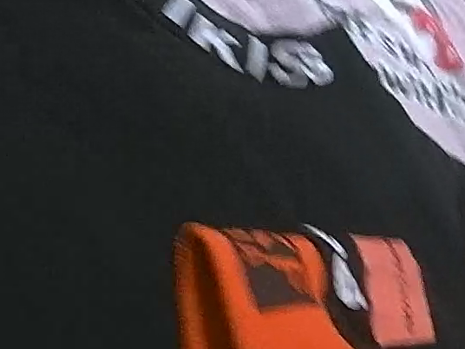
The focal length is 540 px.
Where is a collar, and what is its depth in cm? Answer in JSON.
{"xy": [247, 56], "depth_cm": 21.3}
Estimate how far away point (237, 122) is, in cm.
19.1
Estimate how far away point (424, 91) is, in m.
0.340
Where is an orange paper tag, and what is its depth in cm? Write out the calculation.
Location: (396, 290)
Endpoints: (385, 238), (406, 348)
Size in pixels = sqrt((406 - 385)^2 + (348 - 238)^2) = 112 px
Real size ≈ 4.6 cm
Depth = focal length * real size / size in pixels = 540 * 4.6 / 112 = 22.2 cm
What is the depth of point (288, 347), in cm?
14.5
